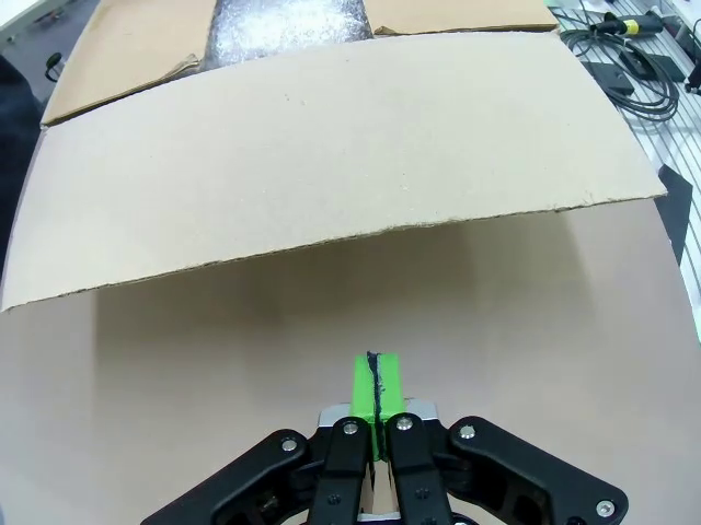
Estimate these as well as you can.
Is pixel (142, 100) in excess of 30 cm from the lens? Answer yes or no. no
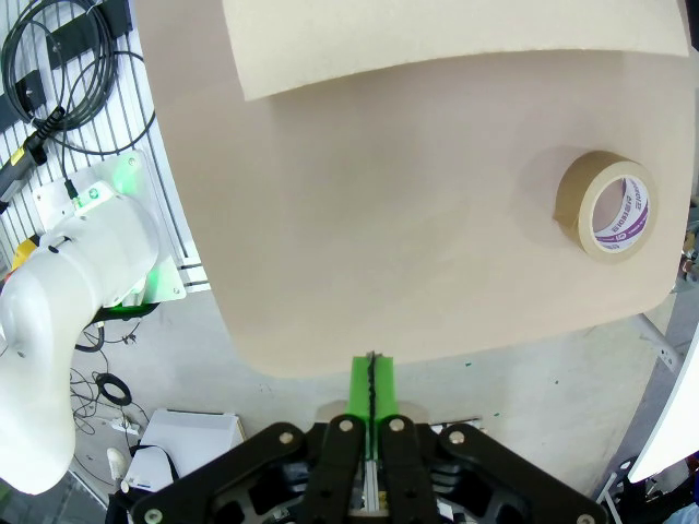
Is the tape roll at pixel (608, 203) in excess of 20 cm from the lens? Answer yes or no. yes
